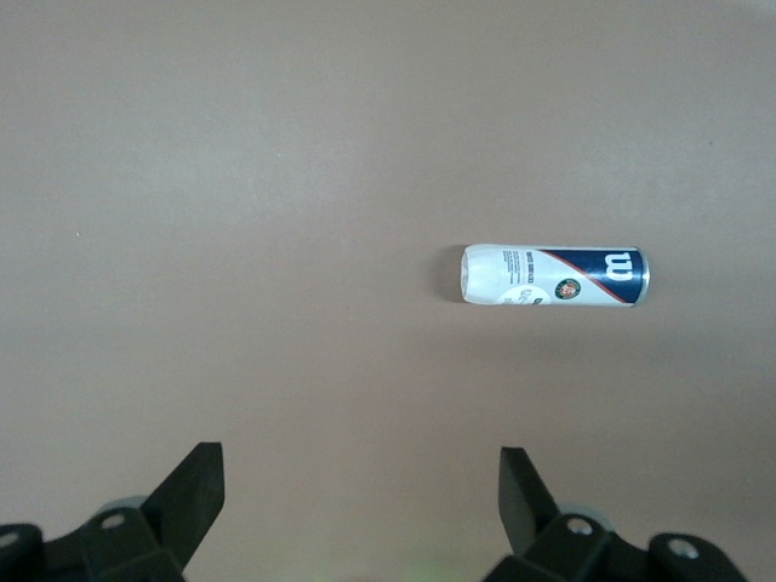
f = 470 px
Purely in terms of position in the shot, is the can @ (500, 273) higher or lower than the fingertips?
higher
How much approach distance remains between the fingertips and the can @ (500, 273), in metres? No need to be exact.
about 0.39m
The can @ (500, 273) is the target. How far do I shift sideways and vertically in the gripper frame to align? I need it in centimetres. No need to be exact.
right by 14cm and up by 5cm
